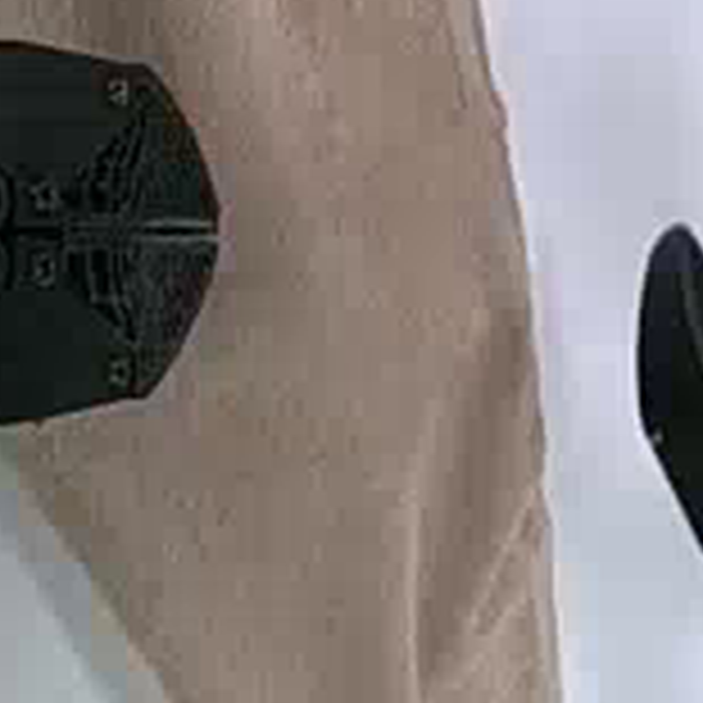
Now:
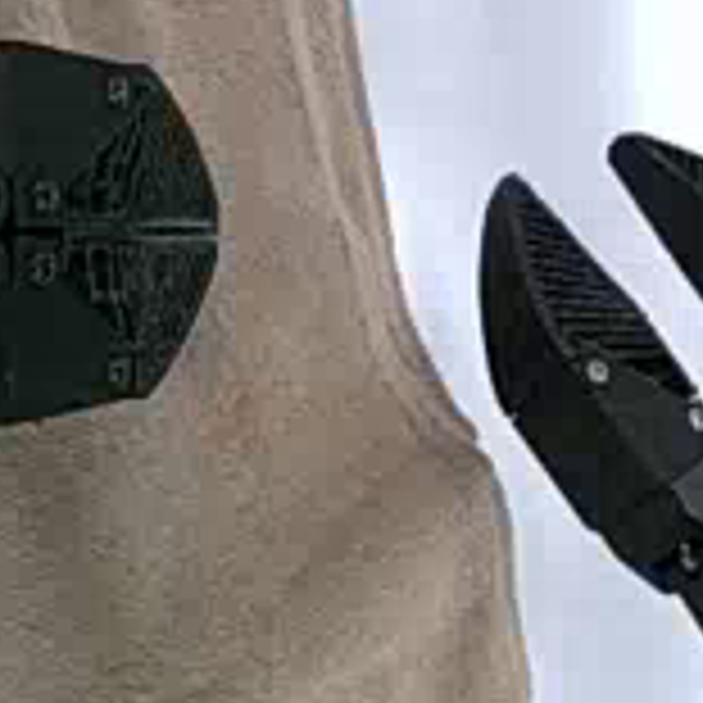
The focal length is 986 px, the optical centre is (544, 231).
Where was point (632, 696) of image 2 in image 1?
[642, 614]
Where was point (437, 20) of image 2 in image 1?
out of view
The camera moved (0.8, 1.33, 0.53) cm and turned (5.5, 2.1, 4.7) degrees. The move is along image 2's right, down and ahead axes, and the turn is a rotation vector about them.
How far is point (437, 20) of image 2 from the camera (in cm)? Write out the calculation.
Match in image 1: out of view, so can't triangulate
Depth by eye ≈ 32.8 cm
